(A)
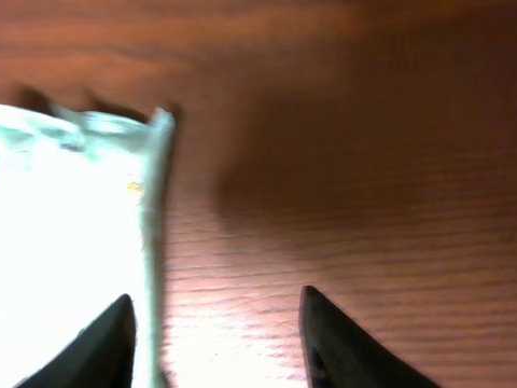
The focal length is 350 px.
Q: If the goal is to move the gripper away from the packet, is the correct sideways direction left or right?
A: right
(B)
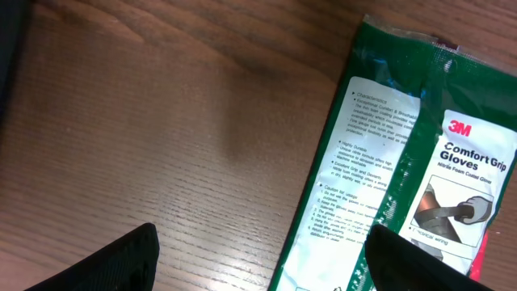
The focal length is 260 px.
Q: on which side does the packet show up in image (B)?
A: right
